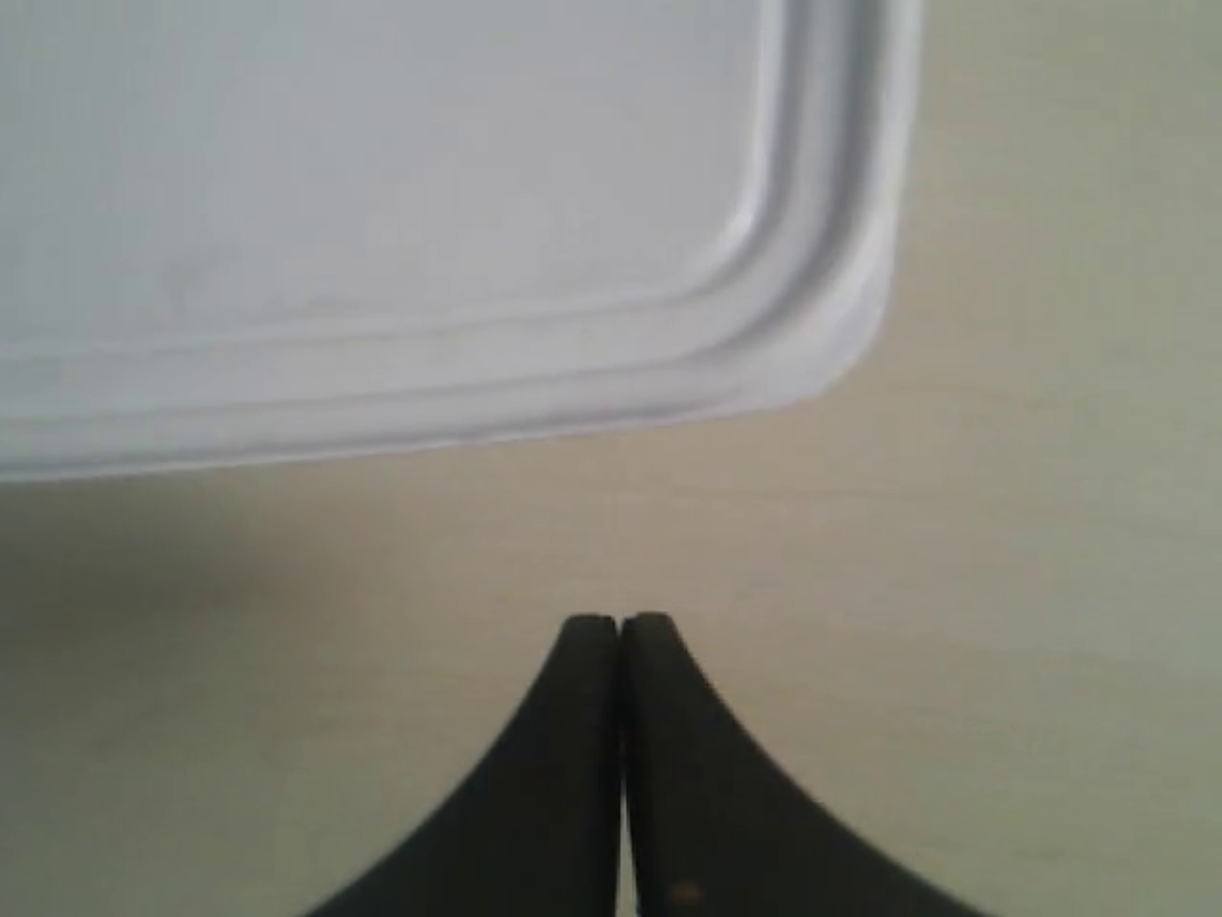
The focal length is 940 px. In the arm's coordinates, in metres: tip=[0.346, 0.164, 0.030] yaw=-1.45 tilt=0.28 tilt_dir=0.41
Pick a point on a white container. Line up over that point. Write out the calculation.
White container: pixel (308, 228)
Spot straight below the gripper: (634, 585)
Offset right in the picture ≈ -0.061 m
Offset up in the picture ≈ 0.063 m
Picture right, in the arm's axes = (cos(yaw), sin(yaw)) = (cos(-1.45), sin(-1.45)) = (0.121, -0.993)
Picture up, in the arm's axes = (-sin(yaw), cos(yaw)) = (0.993, 0.121)
Move = offset right × picture right + offset up × picture up = -0.061 × (0.121, -0.993) + 0.063 × (0.993, 0.121) = (0.055, 0.068) m
New position = tip + move = (0.346, 0.164) + (0.055, 0.068) = (0.401, 0.232) m
Distance to move = √(0.055² + 0.068²) = 0.087 m
Lined up already (within 0.02 m)? 0.087 ≥ 0.02, so no
